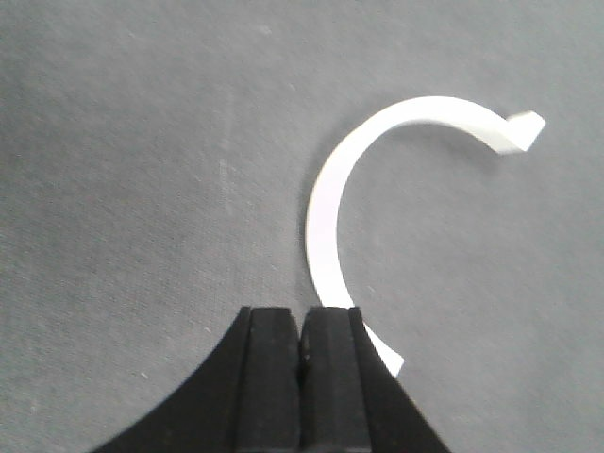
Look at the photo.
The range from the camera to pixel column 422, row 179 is 275 millimetres.
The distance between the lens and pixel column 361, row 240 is 261 millimetres.
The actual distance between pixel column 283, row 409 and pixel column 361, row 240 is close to 189 millimetres.
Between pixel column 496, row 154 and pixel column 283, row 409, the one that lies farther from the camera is pixel column 496, row 154.
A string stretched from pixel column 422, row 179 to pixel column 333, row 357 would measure 204 millimetres.
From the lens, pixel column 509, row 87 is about 299 millimetres away.
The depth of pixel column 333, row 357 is 88 millimetres.
